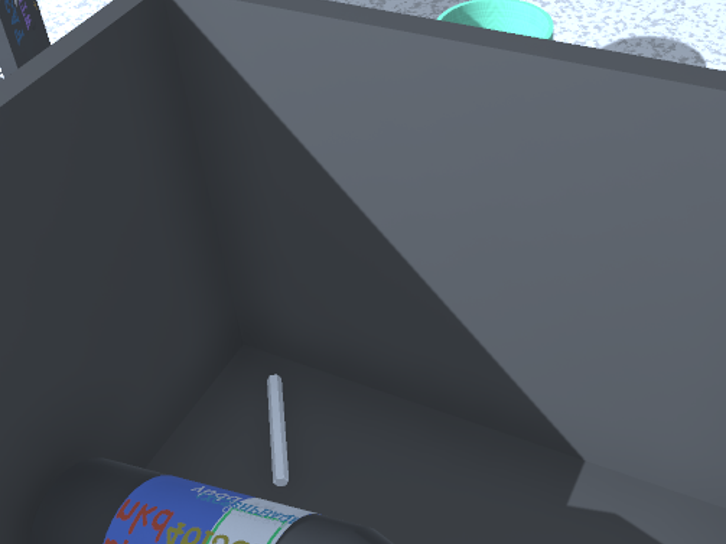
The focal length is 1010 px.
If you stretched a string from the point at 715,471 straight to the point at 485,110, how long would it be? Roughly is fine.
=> ~198 mm
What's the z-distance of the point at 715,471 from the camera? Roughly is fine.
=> ~450 mm
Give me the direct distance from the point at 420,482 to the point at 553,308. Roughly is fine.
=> ~115 mm
